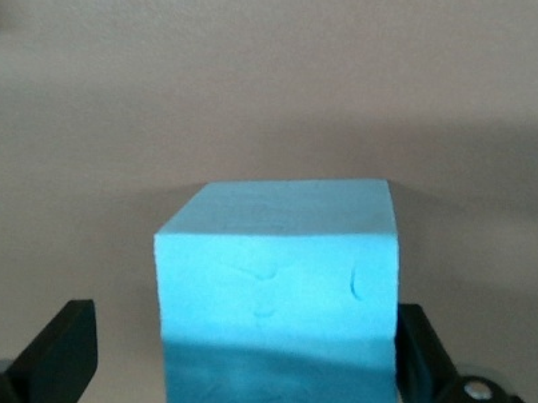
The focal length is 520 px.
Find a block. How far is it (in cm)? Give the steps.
Position in the image: (278, 271)
Edges: (160, 312), (395, 312)
Size in pixels = 395 - 160 = 235 px
True size ≈ 5.9 cm
Distance from the camera = focal length · true size / size in pixels = 520 · 5.9 / 235 = 13.1 cm
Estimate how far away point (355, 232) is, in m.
0.13
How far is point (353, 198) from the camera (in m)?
0.16
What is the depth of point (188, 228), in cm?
13.3
